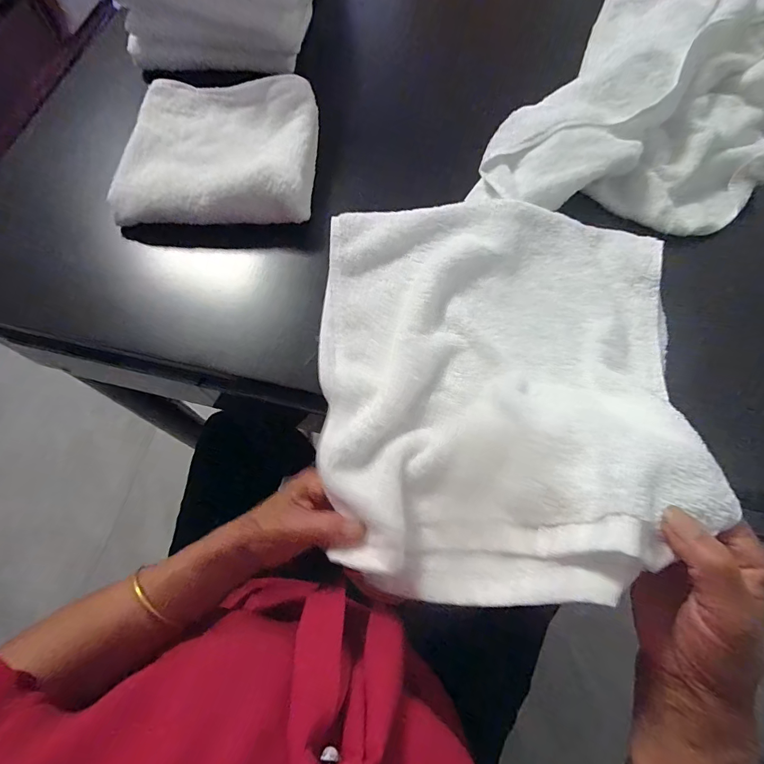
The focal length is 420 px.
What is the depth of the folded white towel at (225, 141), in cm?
42.9
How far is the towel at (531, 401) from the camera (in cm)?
31.6
